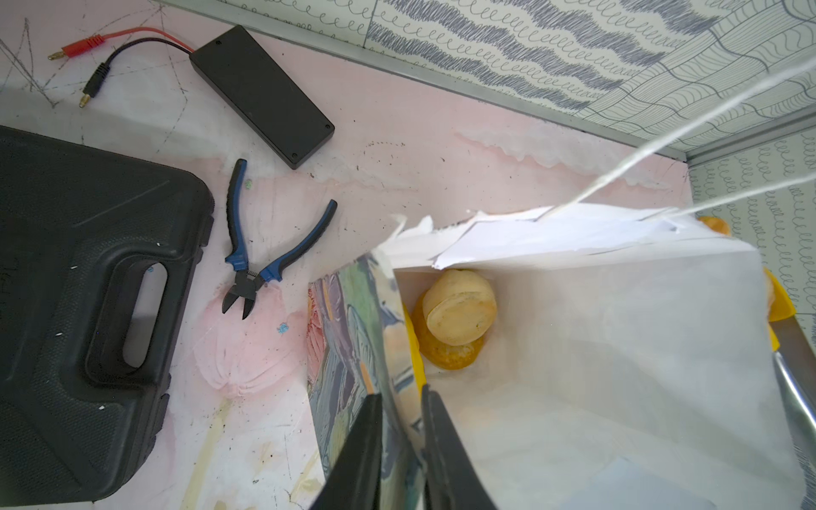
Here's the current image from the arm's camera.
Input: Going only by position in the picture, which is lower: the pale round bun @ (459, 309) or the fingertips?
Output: the fingertips
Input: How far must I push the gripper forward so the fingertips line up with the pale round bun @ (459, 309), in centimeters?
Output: around 16.1 centimeters
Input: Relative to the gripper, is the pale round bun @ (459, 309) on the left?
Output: nope
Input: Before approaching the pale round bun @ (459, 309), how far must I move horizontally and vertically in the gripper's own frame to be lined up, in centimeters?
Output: 5.5 centimeters right, then 8.7 centimeters down
